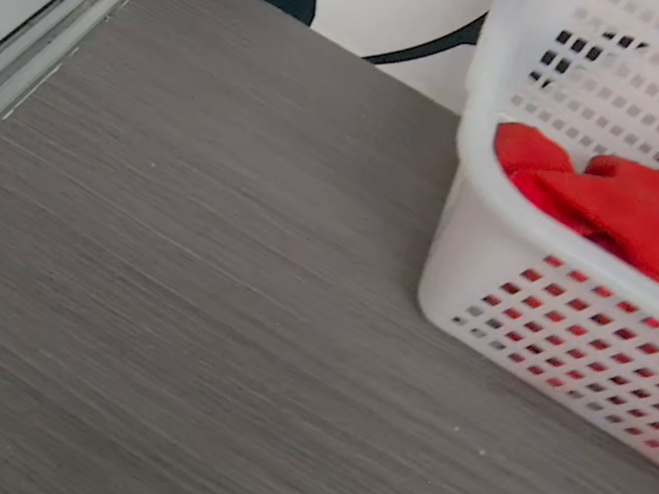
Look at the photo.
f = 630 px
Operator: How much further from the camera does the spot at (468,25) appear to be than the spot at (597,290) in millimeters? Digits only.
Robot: 213
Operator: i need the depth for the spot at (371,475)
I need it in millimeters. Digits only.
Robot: 279
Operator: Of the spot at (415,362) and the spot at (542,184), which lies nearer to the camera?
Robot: spot at (415,362)
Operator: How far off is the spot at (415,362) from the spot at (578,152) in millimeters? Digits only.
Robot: 235
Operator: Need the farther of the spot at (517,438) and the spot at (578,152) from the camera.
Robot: spot at (578,152)
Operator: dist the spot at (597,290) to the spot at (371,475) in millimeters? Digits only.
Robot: 113
